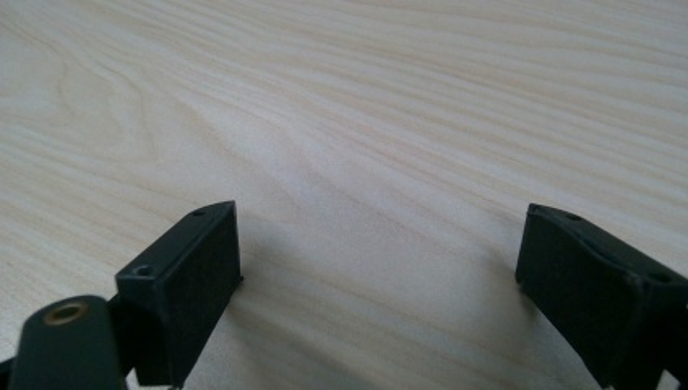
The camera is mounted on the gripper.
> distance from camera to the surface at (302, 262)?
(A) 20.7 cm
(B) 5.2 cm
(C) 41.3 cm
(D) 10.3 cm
D
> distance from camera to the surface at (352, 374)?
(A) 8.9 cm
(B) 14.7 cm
A
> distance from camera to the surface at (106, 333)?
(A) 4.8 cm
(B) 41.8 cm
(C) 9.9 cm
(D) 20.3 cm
A
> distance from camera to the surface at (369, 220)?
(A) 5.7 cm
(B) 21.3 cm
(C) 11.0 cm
C
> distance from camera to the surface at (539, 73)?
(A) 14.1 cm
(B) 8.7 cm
A
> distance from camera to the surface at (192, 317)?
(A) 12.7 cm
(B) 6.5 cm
B
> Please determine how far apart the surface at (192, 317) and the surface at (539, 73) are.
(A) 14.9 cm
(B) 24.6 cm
A
